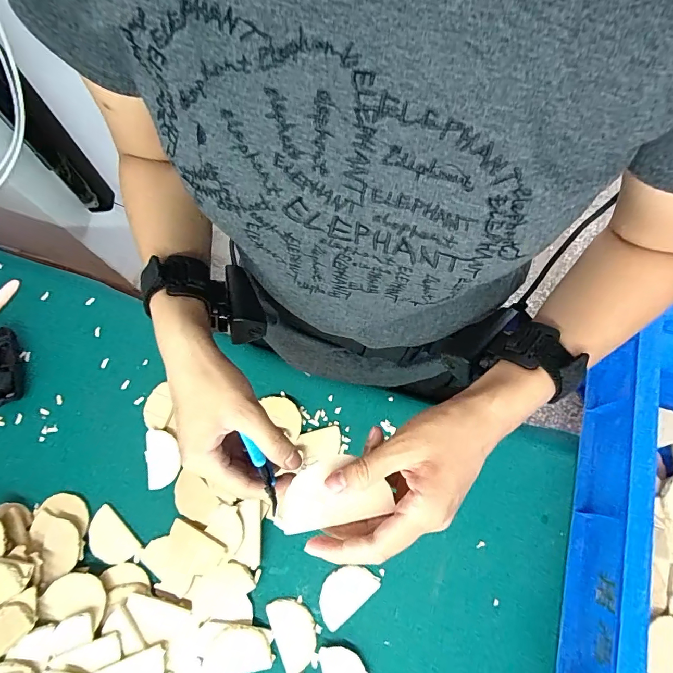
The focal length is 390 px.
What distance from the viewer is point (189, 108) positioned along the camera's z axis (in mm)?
181

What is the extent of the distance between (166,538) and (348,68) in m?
0.498

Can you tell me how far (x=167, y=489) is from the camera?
0.477 meters

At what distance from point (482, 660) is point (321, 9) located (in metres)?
0.557

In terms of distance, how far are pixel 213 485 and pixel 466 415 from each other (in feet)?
1.083

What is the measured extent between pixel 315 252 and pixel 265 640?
42.7 cm

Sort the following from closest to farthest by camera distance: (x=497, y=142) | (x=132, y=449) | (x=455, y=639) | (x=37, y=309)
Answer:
1. (x=497, y=142)
2. (x=455, y=639)
3. (x=132, y=449)
4. (x=37, y=309)

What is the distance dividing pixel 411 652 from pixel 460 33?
0.526 meters

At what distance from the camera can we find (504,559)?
0.445 meters

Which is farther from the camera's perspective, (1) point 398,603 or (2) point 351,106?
(1) point 398,603

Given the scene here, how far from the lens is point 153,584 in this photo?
44.4 centimetres

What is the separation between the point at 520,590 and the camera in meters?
0.431

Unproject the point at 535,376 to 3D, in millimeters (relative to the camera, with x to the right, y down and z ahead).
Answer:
(131, 27, 257)

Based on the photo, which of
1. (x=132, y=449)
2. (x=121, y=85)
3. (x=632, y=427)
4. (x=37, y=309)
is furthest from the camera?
(x=37, y=309)

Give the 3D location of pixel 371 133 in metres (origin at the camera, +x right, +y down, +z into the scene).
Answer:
(0.015, -0.088, 0.170)

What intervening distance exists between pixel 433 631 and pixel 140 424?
42.2cm

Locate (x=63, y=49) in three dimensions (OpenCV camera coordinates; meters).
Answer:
(-0.162, -0.170, 0.232)

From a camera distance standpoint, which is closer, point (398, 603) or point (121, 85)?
point (121, 85)

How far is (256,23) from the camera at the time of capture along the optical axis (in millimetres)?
152

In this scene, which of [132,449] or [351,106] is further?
[132,449]

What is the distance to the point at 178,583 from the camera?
44.0cm

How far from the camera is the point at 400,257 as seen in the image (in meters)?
0.207

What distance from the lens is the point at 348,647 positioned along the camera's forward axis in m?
0.416
